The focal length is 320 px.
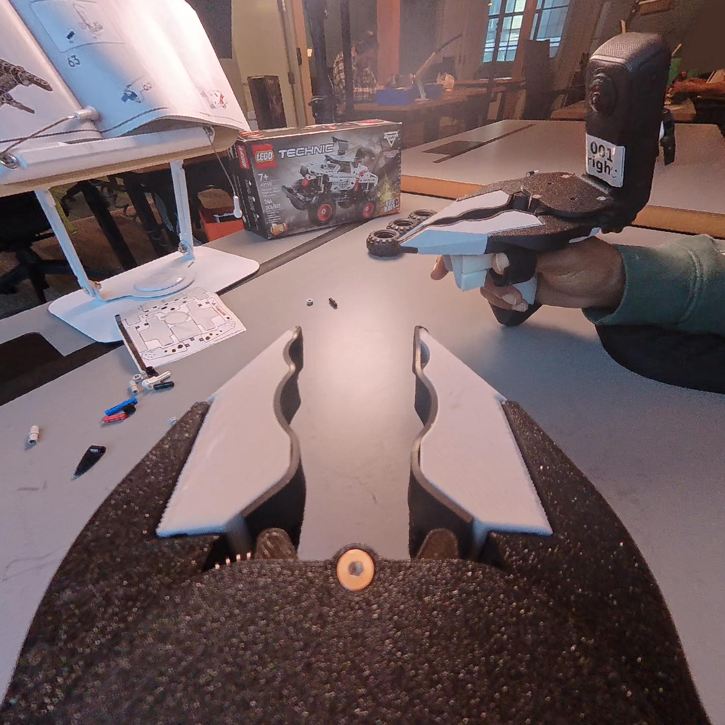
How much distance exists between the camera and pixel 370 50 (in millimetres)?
3101

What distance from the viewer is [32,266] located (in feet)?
5.63

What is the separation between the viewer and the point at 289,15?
11.908ft

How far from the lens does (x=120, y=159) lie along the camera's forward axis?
317mm

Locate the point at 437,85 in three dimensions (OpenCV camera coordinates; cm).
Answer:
(73.2, -266.3, 314.1)

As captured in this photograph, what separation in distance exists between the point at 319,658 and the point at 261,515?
0.092 ft

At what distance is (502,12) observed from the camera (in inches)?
149.12

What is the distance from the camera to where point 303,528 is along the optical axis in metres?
0.20

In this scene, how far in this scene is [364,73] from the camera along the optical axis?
2.98 meters

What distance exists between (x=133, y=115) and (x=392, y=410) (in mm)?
369

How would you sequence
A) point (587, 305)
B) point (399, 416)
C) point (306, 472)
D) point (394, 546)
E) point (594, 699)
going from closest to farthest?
point (594, 699) < point (394, 546) < point (306, 472) < point (399, 416) < point (587, 305)

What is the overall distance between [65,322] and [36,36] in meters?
0.26

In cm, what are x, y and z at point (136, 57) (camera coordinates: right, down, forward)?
(-21.4, -28.9, 31.3)

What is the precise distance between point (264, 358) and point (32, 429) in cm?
27.3

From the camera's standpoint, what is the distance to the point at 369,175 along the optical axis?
567 millimetres

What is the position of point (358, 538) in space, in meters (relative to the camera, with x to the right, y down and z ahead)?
(-0.002, 0.105, 0.190)

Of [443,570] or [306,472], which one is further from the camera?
[306,472]

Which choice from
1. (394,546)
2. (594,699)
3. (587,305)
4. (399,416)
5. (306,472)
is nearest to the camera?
(594,699)

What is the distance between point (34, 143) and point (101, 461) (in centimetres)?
26.5

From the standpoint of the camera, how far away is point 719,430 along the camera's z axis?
0.771ft

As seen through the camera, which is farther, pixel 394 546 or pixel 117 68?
pixel 117 68

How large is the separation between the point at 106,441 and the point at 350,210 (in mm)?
507

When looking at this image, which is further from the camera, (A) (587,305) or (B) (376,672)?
(A) (587,305)
